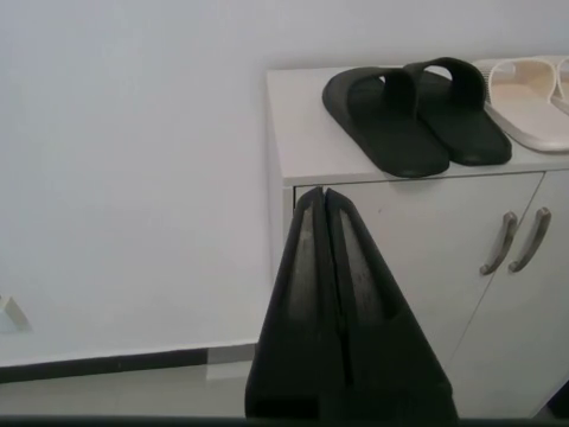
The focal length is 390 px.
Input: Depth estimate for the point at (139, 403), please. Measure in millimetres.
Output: approx. 749 mm
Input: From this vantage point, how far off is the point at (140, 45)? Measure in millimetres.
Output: approx. 432 mm
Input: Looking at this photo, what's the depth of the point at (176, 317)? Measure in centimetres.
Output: approx. 71.3 cm
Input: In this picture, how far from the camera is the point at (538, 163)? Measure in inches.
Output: approx. 11.8 in
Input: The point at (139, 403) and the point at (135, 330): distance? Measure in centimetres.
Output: approx. 15.4 cm
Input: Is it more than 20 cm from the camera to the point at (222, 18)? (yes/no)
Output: yes
